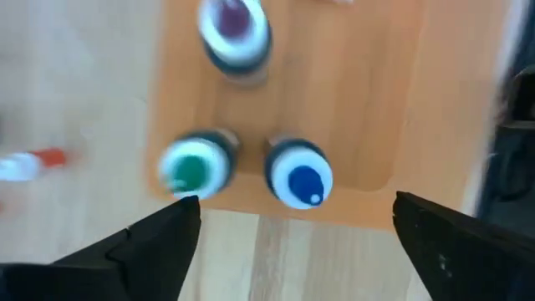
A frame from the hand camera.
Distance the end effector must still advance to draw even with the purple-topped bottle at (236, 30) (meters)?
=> The approach-axis offset between the TCP and the purple-topped bottle at (236, 30) is 0.03 meters.
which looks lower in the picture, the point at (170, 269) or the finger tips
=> In the picture, the point at (170, 269) appears lower than the finger tips.
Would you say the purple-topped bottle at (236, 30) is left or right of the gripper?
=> The purple-topped bottle at (236, 30) lies to the gripper's left.
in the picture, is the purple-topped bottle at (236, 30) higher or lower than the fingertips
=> The purple-topped bottle at (236, 30) is higher in the picture.
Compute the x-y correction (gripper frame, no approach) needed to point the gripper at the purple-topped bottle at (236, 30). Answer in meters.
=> The in-plane displacement from the gripper axis to the purple-topped bottle at (236, 30) amounts to 0.02 meters to the left and 0.07 meters up.
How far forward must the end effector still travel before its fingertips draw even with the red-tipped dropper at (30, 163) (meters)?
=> The gripper's remaining advance to be level with the red-tipped dropper at (30, 163) is 0.07 meters.
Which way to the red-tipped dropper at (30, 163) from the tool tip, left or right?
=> With respect to the fingers, the red-tipped dropper at (30, 163) is located on the left.
